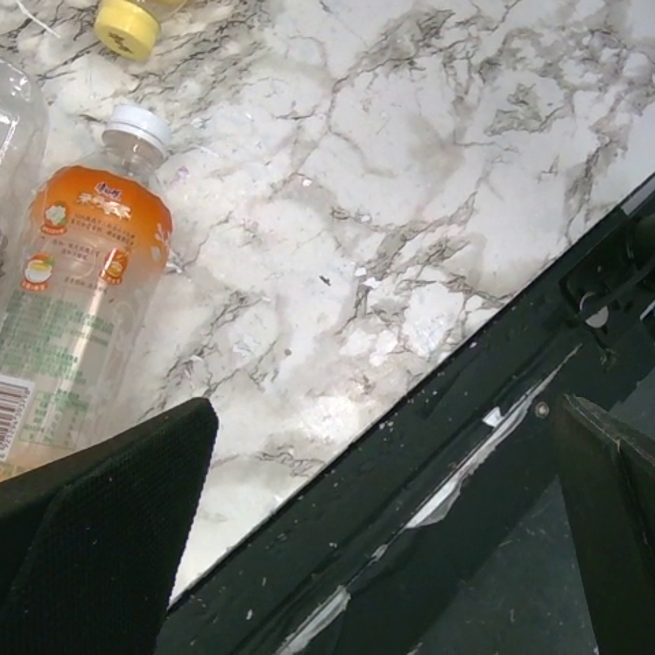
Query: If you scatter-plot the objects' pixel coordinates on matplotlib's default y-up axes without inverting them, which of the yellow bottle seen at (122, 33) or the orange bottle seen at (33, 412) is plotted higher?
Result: the orange bottle
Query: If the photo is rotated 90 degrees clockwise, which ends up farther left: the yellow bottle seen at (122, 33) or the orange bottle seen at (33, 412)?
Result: the orange bottle
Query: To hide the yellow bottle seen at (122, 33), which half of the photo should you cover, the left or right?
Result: left
